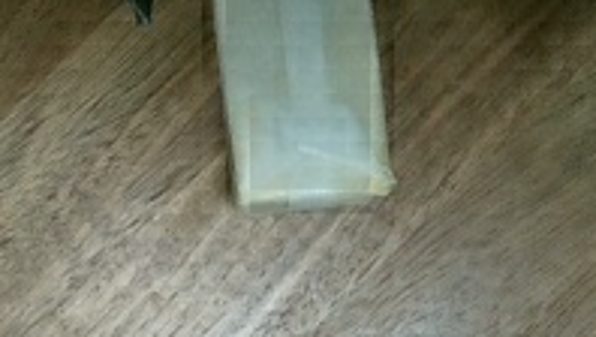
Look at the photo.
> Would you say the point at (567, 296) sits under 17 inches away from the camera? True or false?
True
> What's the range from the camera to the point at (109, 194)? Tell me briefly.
I'd say 8.5 inches.
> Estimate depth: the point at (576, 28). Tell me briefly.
The point at (576, 28) sits about 8.9 inches away.
